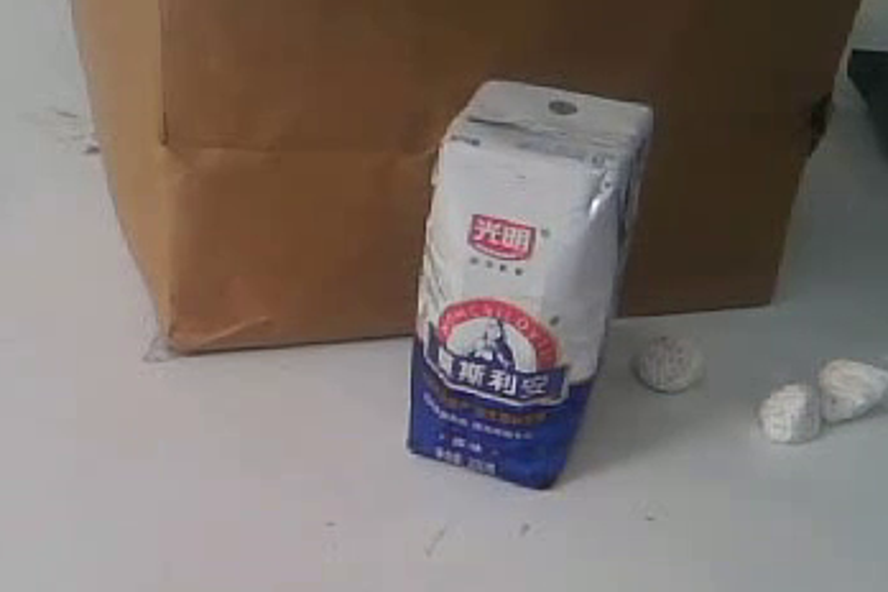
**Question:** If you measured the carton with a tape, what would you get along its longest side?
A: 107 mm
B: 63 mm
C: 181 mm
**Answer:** A

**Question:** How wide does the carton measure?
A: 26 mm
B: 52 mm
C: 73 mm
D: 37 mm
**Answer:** B

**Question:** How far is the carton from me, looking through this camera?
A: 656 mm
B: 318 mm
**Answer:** B

